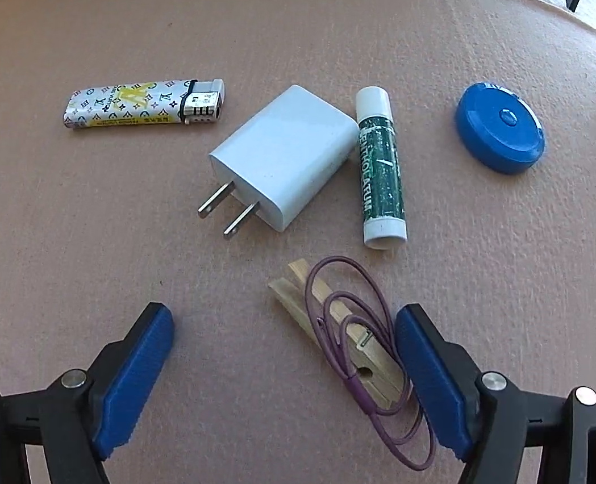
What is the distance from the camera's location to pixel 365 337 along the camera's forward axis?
0.117 metres

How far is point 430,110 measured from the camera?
156 millimetres

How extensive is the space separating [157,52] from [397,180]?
0.148 metres

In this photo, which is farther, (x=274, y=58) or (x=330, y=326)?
(x=274, y=58)

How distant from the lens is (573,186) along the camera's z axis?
14.6cm

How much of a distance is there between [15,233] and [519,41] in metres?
0.334

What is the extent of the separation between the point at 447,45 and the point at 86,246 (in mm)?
223

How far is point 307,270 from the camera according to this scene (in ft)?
0.416

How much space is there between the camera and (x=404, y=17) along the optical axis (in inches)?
7.19

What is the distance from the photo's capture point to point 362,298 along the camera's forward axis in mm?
124

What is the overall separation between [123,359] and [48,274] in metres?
0.074

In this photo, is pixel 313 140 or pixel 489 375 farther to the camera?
pixel 313 140

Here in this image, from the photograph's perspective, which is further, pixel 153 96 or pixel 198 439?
pixel 153 96

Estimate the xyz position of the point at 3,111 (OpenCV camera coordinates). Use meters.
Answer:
(-0.186, -0.079, 0.151)

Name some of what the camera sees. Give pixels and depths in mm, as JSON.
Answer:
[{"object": "green-and-white lip balm tube", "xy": [380, 168], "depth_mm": 124}, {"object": "white plug adapter", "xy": [287, 157], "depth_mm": 116}, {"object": "round blue tape measure", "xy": [500, 134], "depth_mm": 137}, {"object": "wooden clothespin", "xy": [365, 342], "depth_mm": 117}, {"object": "patterned lighter", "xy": [145, 104], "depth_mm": 139}, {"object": "pink-covered counter", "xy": [54, 254], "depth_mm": 124}]

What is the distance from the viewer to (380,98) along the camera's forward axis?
136mm

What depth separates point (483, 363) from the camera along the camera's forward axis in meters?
0.116

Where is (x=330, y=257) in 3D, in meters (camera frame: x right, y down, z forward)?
(0.012, 0.006, 0.128)
